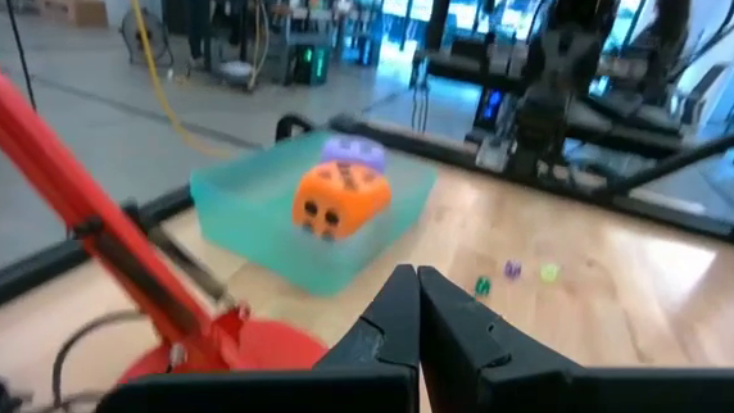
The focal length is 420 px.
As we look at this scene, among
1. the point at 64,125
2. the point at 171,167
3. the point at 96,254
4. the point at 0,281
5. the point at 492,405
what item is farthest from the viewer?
the point at 64,125

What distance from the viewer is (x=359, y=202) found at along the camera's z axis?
39.9 centimetres

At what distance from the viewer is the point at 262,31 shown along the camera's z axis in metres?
4.28

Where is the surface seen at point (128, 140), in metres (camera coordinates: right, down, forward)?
(-1.517, -0.421, 2.669)

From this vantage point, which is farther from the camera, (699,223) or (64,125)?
(64,125)

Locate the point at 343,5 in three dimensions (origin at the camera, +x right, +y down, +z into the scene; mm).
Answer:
(-272, -2318, 4795)

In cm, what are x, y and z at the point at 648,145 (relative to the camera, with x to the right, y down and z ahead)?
(69.0, -14.9, 99.4)

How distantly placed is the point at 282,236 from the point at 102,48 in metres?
5.51

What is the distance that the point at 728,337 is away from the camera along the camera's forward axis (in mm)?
417

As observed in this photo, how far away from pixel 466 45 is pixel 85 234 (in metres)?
1.13

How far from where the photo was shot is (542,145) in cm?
71.2

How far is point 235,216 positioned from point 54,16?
21.507 ft

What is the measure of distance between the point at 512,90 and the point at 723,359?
0.82 m

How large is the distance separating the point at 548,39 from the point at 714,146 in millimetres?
375

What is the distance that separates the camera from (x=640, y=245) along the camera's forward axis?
58.1cm

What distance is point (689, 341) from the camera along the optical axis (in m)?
0.40

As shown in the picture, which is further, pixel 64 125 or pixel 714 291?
pixel 64 125

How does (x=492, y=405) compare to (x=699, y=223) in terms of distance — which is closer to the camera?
(x=492, y=405)

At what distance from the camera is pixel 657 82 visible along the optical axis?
1.459 ft

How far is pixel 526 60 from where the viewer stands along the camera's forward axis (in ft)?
1.55

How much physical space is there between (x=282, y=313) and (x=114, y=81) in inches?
163.88

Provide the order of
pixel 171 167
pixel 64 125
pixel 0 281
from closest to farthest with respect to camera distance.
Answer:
pixel 0 281 < pixel 171 167 < pixel 64 125

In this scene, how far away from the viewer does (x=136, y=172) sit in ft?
7.62
